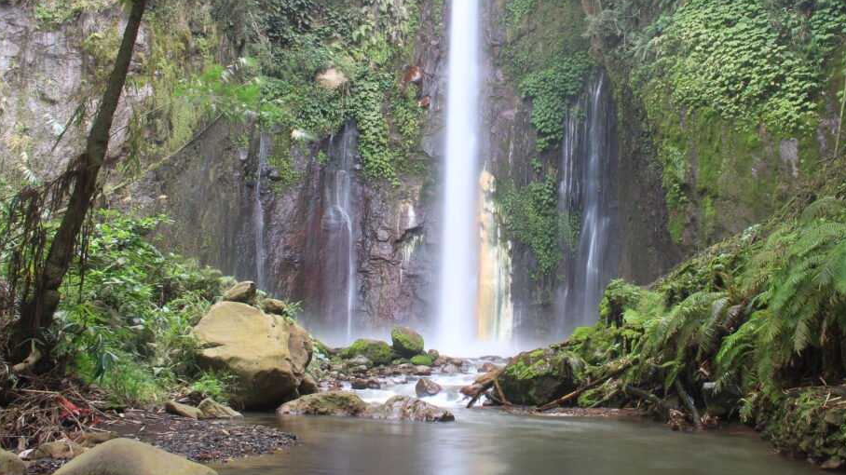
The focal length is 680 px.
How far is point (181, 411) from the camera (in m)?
6.26
